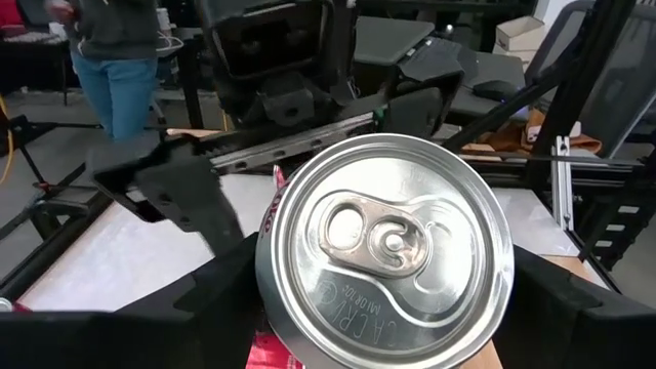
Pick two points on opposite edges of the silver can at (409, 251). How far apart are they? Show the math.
Actual size ≈ 6.3 cm
Endpoints: (257, 251), (511, 251)
Apparent size = 511 - 257 = 254 px
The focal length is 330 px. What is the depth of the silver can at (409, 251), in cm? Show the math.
Depth = focal length · actual size / apparent size = 330 · 6.3 / 254 = 8.2 cm
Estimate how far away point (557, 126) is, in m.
0.530
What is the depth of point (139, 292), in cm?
39.2
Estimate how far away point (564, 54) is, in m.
0.479
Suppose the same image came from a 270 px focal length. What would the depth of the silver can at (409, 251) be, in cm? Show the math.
Depth = focal length · actual size / apparent size = 270 · 6.3 / 254 = 6.7 cm
